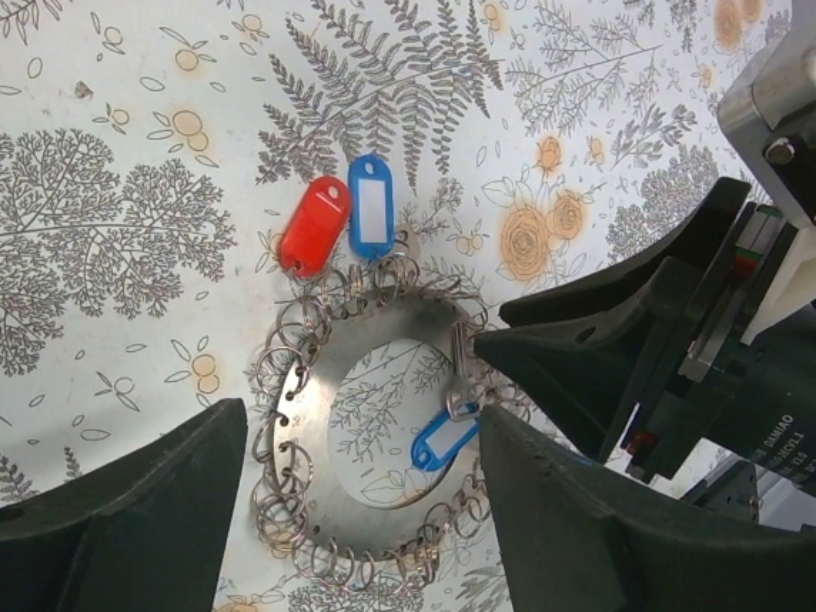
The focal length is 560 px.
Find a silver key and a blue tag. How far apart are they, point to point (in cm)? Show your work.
Silver key: pixel (460, 395), depth: about 30.2 cm
Blue tag: pixel (368, 174), depth: about 26.2 cm
Offset in the image plane: about 11.8 cm
Depth offset = 30.2 - 26.2 = 4.0 cm
Total distance = sqrt(offset in the image plane^2 + depth offset^2) = sqrt(11.8^2 + 4.0^2) = 12.5 cm
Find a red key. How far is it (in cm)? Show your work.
Location: (321, 217)
Edges: (294, 270), (339, 179)
Size in pixels = sqrt((339 - 294)^2 + (270 - 179)^2) = 102 px
Real size: about 4.7 cm
Depth = focal length * real size / size in pixels = 560 * 4.7 / 102 = 25.8 cm
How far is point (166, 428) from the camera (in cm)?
22.3
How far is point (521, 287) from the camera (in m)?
0.325
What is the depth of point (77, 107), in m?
0.198
